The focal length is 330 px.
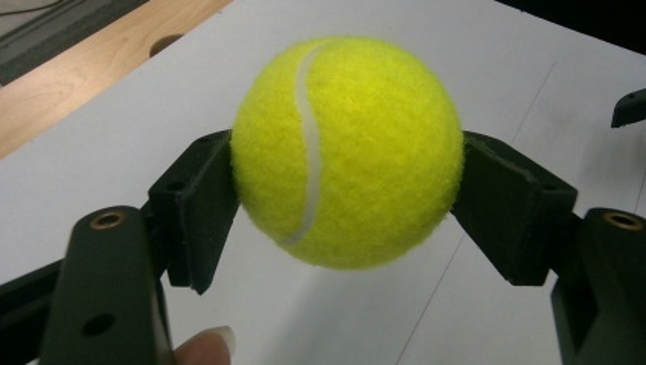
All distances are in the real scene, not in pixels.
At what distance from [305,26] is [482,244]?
0.298 m

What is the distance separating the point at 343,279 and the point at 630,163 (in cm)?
24.7

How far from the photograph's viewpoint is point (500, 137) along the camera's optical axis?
26.6 centimetres

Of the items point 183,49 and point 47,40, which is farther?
point 47,40

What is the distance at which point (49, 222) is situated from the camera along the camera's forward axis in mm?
217

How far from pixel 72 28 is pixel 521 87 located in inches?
66.05

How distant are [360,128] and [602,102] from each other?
32.0 cm

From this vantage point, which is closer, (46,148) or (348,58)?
(348,58)

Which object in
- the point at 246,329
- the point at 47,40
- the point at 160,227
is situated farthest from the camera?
the point at 47,40

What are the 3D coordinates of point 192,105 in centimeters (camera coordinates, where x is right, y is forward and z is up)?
(-10.6, 27.2, 6.3)

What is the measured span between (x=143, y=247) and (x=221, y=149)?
37 millimetres

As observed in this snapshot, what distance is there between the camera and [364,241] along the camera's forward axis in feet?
0.288

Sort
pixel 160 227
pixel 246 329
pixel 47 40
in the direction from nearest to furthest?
pixel 160 227 → pixel 246 329 → pixel 47 40

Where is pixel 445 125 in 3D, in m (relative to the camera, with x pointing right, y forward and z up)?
(0.034, 0.090, 0.015)

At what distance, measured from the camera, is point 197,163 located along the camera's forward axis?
8.6 cm

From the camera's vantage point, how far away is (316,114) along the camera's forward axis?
0.266 ft

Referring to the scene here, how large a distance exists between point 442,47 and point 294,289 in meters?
0.264

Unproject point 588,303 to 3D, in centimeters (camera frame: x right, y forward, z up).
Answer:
(5.5, 6.8, -2.5)

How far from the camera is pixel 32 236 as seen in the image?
21.2 centimetres

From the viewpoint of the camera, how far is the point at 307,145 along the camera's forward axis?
0.082 metres

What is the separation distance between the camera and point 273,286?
200mm

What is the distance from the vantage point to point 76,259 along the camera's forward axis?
0.062 m

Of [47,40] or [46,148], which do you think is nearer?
[46,148]
